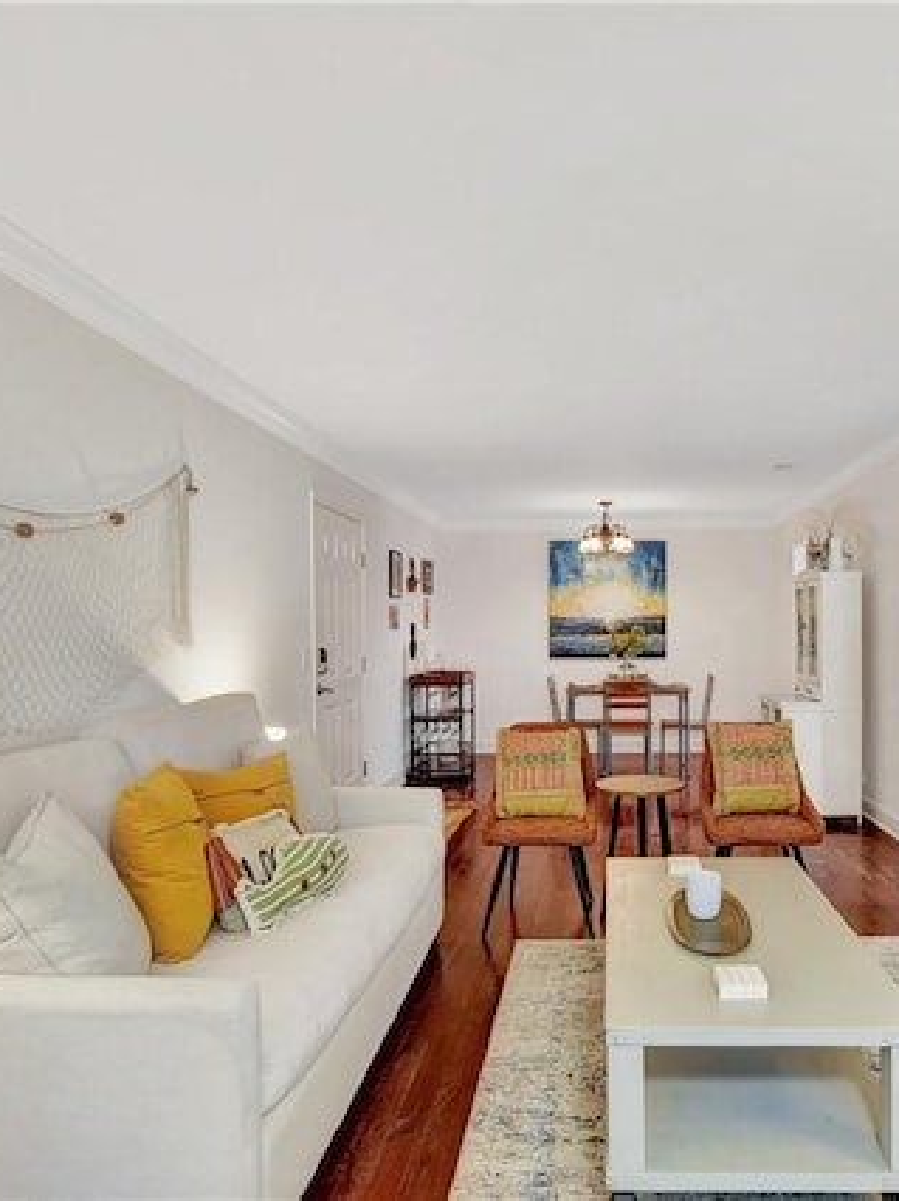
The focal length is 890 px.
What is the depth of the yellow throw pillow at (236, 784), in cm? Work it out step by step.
Endpoints: (176, 772), (288, 753)
Real span ≈ 36.2 cm
Apparent span = √((288 - 176)² + (772 - 753)²) = 114 px
Distance from the camera = focal length · real span / apparent span = 890 · 36.2 / 114 = 282.6 cm
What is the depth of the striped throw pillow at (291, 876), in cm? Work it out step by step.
Endpoints: (237, 908), (344, 842)
Real span ≈ 37.2 cm
Apparent span = √((344 - 237)² + (908 - 842)²) = 126 px
Distance from the camera = focal length · real span / apparent span = 890 · 37.2 / 126 = 262.8 cm
